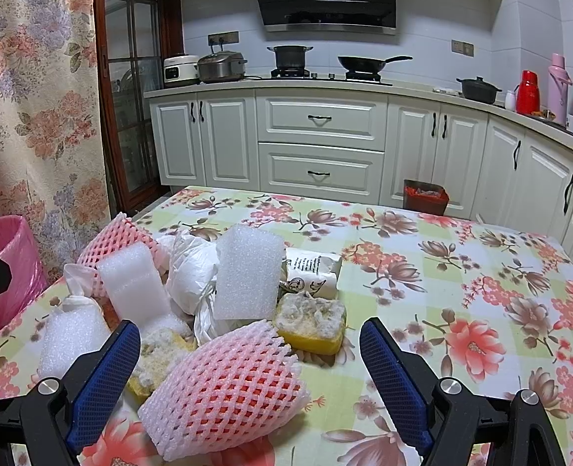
- which farther the pink-lined bin at <24, 267> or the spot at <230, 387>: the pink-lined bin at <24, 267>
- larger camera distance the printed wrapper at <311, 265> or the small red bin at <425, 196>: the small red bin
- farther one between the white plastic bag at <191, 263> and the spot at <165, 153>: the spot at <165, 153>
- the spot at <338, 400> distance from lens: 22.0cm
- 3D dist the spot at <338, 400> to the small red bin at <425, 196>: 145.1cm
- the spot at <310, 465>-the spot at <295, 418> closer to camera: the spot at <310, 465>
